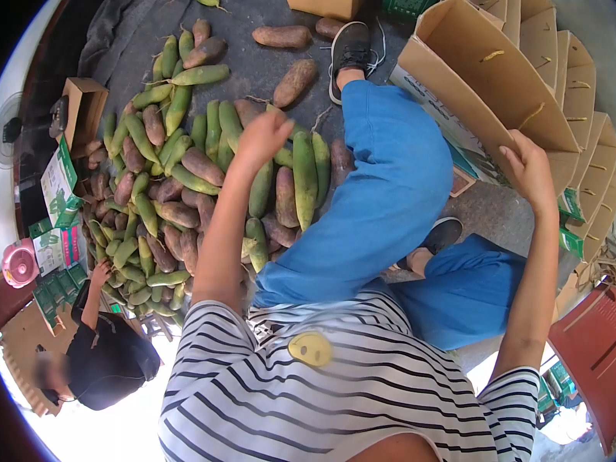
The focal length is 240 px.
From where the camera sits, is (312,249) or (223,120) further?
(223,120)

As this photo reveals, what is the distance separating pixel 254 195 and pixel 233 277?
0.345 meters

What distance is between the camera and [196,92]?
64.5 cm

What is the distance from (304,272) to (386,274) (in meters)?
0.302

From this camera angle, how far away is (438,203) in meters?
0.240

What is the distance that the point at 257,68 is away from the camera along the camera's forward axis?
0.583 meters

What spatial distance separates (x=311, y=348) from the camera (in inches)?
8.47

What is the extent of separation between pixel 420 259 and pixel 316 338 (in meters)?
0.458

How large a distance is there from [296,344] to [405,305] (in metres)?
0.263

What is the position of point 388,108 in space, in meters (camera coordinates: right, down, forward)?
(0.103, -0.162, 0.269)

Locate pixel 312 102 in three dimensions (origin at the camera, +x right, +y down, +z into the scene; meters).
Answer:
(0.007, -0.359, 0.595)

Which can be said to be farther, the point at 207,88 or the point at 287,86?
the point at 207,88

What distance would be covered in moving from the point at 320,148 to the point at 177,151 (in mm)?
446

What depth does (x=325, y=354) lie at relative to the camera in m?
0.211

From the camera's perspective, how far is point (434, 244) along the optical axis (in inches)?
23.46

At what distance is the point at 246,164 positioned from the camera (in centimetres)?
31.0

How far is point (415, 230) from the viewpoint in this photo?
0.261 metres

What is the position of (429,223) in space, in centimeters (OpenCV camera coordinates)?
(14.8, -0.8, 26.2)

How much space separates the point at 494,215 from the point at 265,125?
2.432ft

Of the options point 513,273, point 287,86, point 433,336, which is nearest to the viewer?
point 513,273

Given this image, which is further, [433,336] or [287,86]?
[287,86]

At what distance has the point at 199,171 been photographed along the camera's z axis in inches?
23.97

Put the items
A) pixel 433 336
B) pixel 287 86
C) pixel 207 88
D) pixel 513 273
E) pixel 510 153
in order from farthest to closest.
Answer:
1. pixel 207 88
2. pixel 287 86
3. pixel 433 336
4. pixel 513 273
5. pixel 510 153
